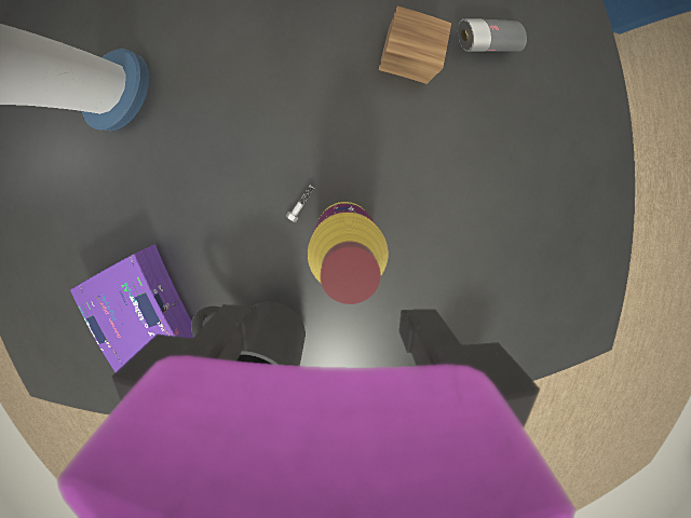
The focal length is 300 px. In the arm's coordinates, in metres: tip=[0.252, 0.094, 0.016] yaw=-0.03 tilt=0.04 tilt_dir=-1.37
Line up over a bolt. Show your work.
Bolt: pixel (299, 205)
Going straight down, the gripper lands at: (329, 295)
Gap right in the picture: about -0.030 m
Gap up in the picture: about 0.033 m
Picture right, in the arm's axes = (cos(yaw), sin(yaw)) = (cos(-0.03), sin(-0.03)) = (1.000, -0.030)
Picture up, in the arm's axes = (-sin(yaw), cos(yaw)) = (0.030, 1.000)
Move = gap right * picture right + gap up * picture up = -0.030 * (1.000, -0.030) + 0.033 * (0.030, 1.000) = (-0.029, 0.034) m
Goal = tip + move = (0.252, 0.094) + (-0.029, 0.034) = (0.223, 0.128) m
Length of the move = sqrt((-0.029)^2 + 0.034^2) = 0.045 m
Already lined up (within 0.02 m)? 0.045 >= 0.02, so no
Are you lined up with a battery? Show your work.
Battery: pixel (491, 35)
Going straight down, the gripper lands at: (329, 295)
Gap right in the picture: about 0.137 m
Gap up in the picture: about 0.201 m
Picture right, in the arm's axes = (cos(yaw), sin(yaw)) = (cos(-0.03), sin(-0.03)) = (1.000, -0.030)
Picture up, in the arm's axes = (-sin(yaw), cos(yaw)) = (0.030, 1.000)
Move = gap right * picture right + gap up * picture up = 0.137 * (1.000, -0.030) + 0.201 * (0.030, 1.000) = (0.143, 0.197) m
Goal = tip + move = (0.252, 0.094) + (0.143, 0.197) = (0.395, 0.291) m
Length of the move = sqrt(0.143^2 + 0.197^2) = 0.243 m
Lined up (within 0.02 m)? 0.243 >= 0.02, so no
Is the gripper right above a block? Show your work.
Block: pixel (415, 45)
Going straight down, the gripper lands at: (329, 295)
Gap right in the picture: about 0.060 m
Gap up in the picture: about 0.168 m
Picture right, in the arm's axes = (cos(yaw), sin(yaw)) = (cos(-0.03), sin(-0.03)) = (1.000, -0.030)
Picture up, in the arm's axes = (-sin(yaw), cos(yaw)) = (0.030, 1.000)
Move = gap right * picture right + gap up * picture up = 0.060 * (1.000, -0.030) + 0.168 * (0.030, 1.000) = (0.065, 0.166) m
Goal = tip + move = (0.252, 0.094) + (0.065, 0.166) = (0.317, 0.260) m
Length of the move = sqrt(0.065^2 + 0.166^2) = 0.178 m
Lined up (within 0.02 m)? 0.178 >= 0.02, so no
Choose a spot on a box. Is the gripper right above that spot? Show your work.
Box: pixel (132, 305)
Going straight down, the gripper lands at: (329, 295)
Gap right in the picture: about -0.202 m
Gap up in the picture: about -0.058 m
Picture right, in the arm's axes = (cos(yaw), sin(yaw)) = (cos(-0.03), sin(-0.03)) = (1.000, -0.030)
Picture up, in the arm's axes = (-sin(yaw), cos(yaw)) = (0.030, 1.000)
Move = gap right * picture right + gap up * picture up = -0.202 * (1.000, -0.030) + (-0.058) * (0.030, 1.000) = (-0.204, -0.052) m
Goal = tip + move = (0.252, 0.094) + (-0.204, -0.052) = (0.048, 0.042) m
Length of the move = sqrt((-0.204)^2 + (-0.052)^2) = 0.211 m
Lined up (within 0.02 m)? 0.211 >= 0.02, so no
